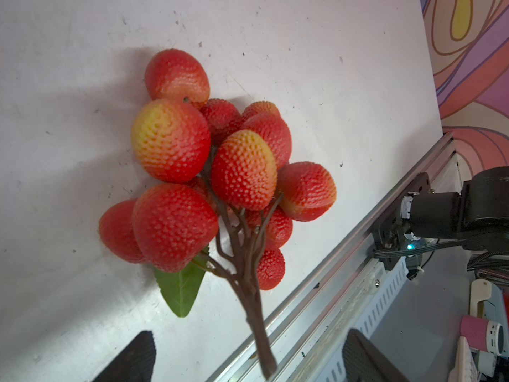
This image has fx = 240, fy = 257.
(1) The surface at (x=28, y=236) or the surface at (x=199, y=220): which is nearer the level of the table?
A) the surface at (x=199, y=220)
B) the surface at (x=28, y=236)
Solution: B) the surface at (x=28, y=236)
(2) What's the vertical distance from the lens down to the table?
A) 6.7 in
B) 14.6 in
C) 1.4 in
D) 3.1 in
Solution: A) 6.7 in
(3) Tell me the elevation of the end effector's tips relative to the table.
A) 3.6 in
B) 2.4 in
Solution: A) 3.6 in
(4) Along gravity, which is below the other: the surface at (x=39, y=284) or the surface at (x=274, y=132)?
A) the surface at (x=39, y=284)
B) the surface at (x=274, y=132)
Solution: A) the surface at (x=39, y=284)
